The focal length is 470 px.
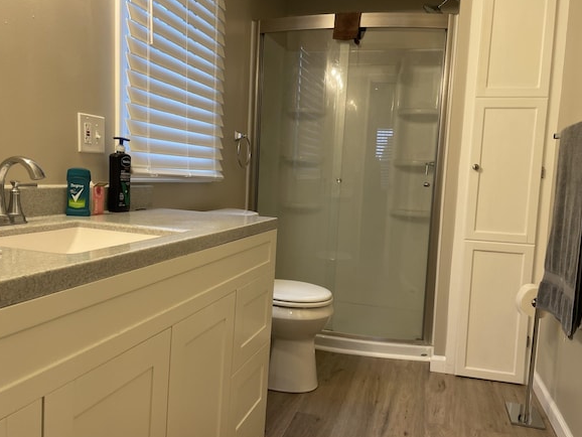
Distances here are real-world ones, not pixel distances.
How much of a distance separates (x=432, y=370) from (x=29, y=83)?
7.33ft

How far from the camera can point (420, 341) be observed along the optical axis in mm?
2694

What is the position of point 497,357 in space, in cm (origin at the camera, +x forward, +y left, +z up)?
(241, -106, -72)

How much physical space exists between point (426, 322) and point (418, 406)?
0.66 m

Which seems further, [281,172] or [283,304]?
[281,172]

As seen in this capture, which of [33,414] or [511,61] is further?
[511,61]

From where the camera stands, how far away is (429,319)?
267cm

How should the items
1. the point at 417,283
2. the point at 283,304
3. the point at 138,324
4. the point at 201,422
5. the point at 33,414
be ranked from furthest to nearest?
1. the point at 417,283
2. the point at 283,304
3. the point at 201,422
4. the point at 138,324
5. the point at 33,414

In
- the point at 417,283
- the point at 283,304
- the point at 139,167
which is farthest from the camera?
the point at 417,283

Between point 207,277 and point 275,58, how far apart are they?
2117 mm

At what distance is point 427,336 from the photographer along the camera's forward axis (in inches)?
106

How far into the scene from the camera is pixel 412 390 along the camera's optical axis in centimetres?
227

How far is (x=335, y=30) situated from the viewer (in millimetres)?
2761

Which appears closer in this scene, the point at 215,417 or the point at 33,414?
the point at 33,414

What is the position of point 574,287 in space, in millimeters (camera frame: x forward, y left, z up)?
(1595, -964, -235)

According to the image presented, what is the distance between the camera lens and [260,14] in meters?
2.88

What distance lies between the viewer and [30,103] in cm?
130

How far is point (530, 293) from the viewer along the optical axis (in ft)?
6.62

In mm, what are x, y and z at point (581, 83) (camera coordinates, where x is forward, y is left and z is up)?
(1930, -1196, 558)

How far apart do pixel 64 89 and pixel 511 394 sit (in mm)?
2320

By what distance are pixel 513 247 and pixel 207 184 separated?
156 centimetres

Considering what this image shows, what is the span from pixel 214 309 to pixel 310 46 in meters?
2.24

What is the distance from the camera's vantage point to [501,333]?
2398 millimetres
